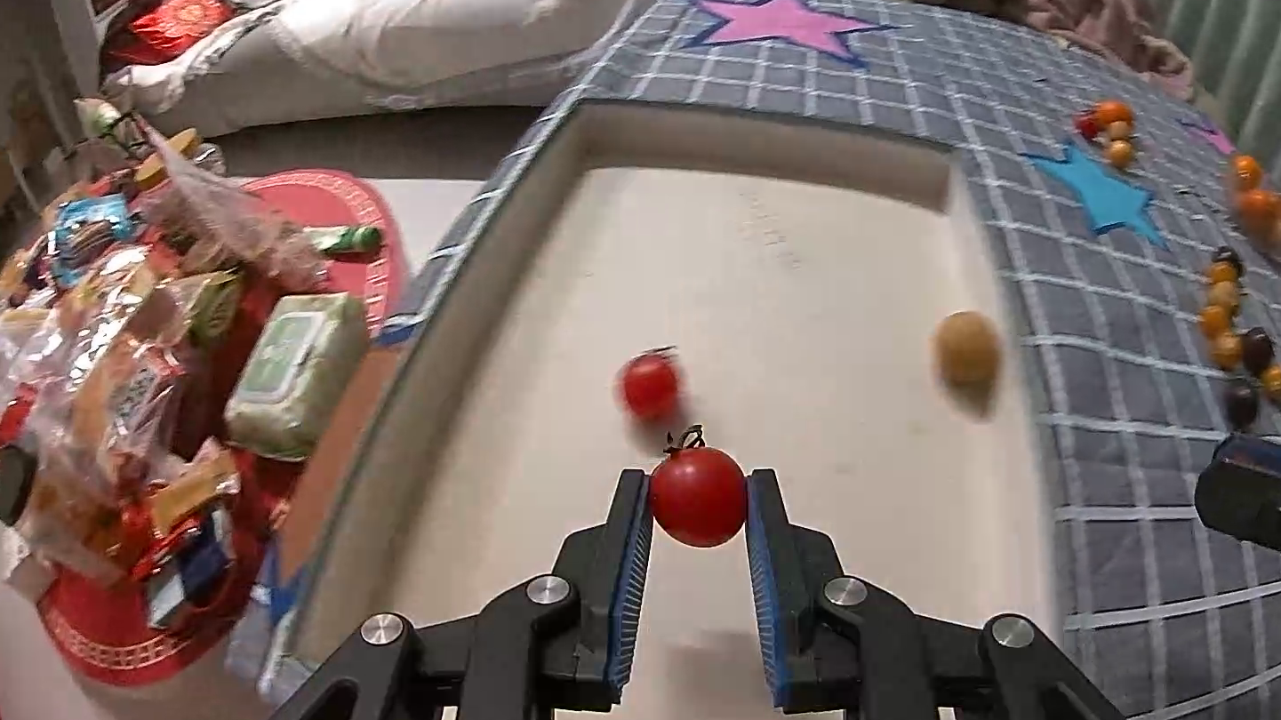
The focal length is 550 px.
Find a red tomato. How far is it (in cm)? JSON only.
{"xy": [648, 384], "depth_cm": 17.3}
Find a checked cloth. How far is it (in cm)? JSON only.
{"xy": [1138, 582], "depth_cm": 14.3}
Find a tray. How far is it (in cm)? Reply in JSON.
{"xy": [764, 156], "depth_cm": 27.8}
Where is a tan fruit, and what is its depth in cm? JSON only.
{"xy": [967, 349], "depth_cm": 18.6}
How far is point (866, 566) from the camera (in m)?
0.154
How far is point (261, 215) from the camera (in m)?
0.442
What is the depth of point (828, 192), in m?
0.270
